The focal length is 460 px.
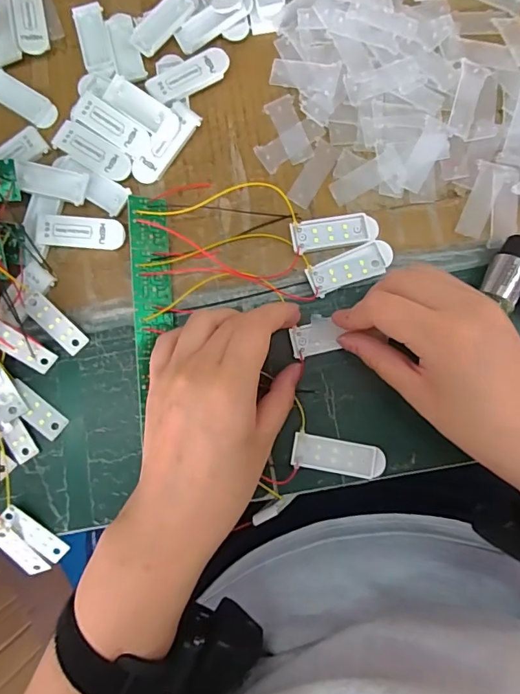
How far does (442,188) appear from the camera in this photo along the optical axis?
30.4 centimetres

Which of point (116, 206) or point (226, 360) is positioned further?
point (116, 206)

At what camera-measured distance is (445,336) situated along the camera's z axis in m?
0.215

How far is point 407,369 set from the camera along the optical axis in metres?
0.252

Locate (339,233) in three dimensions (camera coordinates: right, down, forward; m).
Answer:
(0.053, -0.075, 0.300)

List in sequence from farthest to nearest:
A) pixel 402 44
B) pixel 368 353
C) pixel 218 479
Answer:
1. pixel 402 44
2. pixel 368 353
3. pixel 218 479

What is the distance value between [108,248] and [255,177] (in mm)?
110

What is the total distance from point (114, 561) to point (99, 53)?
324 millimetres

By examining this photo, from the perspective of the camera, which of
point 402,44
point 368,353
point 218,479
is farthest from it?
point 402,44

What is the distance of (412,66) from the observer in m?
0.293

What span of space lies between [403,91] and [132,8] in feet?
0.664

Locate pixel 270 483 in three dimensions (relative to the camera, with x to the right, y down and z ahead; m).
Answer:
(0.007, 0.086, 0.296)

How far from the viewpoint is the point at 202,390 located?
23.3cm

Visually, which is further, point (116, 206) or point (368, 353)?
point (116, 206)

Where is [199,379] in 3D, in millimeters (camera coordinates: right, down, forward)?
(-31, 16, 237)

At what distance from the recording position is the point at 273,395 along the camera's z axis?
278mm

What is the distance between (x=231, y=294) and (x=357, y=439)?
0.125m

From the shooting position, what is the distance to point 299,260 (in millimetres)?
303

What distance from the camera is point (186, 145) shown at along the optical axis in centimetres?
30.9

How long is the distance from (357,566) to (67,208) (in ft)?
1.033

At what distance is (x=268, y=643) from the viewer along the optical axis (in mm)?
295

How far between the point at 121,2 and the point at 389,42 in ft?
0.638
